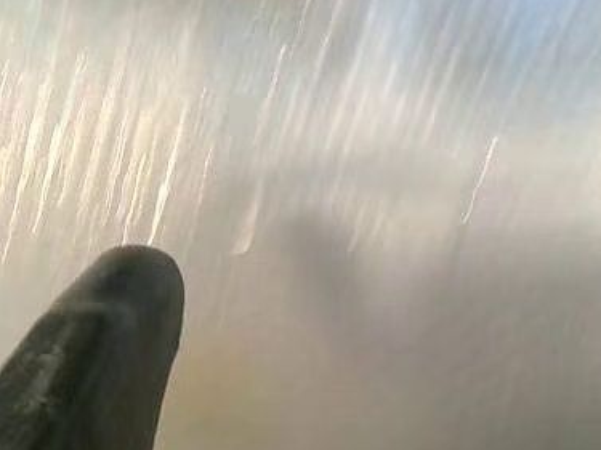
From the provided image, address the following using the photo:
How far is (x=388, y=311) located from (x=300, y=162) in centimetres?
5.2

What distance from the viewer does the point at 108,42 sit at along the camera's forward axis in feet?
0.617

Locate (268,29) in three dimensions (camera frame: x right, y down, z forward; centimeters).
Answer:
(-0.9, -5.6, 18.6)

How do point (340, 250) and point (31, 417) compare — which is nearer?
point (31, 417)

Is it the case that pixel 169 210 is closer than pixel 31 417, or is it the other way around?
pixel 31 417

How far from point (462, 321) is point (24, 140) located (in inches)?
5.50

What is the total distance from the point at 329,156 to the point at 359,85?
22mm

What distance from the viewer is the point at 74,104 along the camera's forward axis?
0.190m

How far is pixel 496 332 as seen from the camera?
0.646ft

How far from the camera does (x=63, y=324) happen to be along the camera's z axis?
72 millimetres

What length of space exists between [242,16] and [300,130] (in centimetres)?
3.6

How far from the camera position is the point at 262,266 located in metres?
0.193

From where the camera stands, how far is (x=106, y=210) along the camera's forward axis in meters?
0.192

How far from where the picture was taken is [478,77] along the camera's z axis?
185mm

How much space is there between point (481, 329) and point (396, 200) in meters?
0.048

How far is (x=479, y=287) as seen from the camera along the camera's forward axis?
7.66 inches

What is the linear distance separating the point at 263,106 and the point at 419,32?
0.049m

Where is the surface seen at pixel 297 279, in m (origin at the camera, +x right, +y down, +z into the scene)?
(-0.001, 0.016, 0.194)

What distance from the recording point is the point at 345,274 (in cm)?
19.5

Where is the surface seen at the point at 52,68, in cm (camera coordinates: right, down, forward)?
(-7.1, -4.5, 19.0)
